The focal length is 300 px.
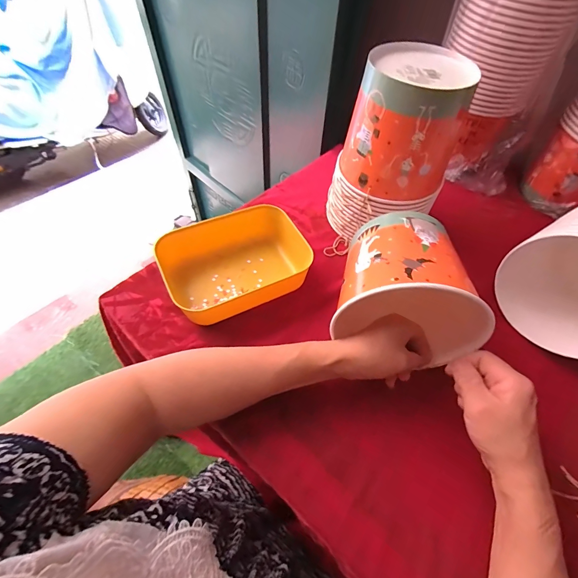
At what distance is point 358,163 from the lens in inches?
16.68

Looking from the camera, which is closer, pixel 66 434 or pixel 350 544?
pixel 66 434

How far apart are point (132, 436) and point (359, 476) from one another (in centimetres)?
22.8

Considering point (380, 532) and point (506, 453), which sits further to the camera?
point (380, 532)

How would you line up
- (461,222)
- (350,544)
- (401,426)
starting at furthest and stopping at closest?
(461,222) > (401,426) > (350,544)

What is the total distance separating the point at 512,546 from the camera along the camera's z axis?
23.4 centimetres

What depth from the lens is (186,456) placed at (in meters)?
1.03

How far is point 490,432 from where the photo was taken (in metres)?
0.26

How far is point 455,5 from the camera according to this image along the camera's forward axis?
1.571 feet

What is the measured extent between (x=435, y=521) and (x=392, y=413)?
106 millimetres

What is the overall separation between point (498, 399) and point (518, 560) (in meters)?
0.12

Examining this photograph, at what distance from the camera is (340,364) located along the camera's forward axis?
0.31m

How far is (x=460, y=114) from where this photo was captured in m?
0.36

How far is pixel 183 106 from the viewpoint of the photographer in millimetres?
1130

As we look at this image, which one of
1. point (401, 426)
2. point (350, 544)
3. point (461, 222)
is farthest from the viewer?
point (461, 222)

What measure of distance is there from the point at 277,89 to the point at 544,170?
58.3cm

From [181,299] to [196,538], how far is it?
275 mm

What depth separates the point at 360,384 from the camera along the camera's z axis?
371 mm

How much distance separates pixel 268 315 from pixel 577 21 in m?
0.58

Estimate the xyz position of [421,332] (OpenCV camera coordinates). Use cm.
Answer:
(16.3, 5.4, 36.3)

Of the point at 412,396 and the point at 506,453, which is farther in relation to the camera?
the point at 412,396

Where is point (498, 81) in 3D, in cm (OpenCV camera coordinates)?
(32.6, -32.0, 47.4)

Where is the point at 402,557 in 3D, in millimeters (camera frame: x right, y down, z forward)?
(111, 262, 278)
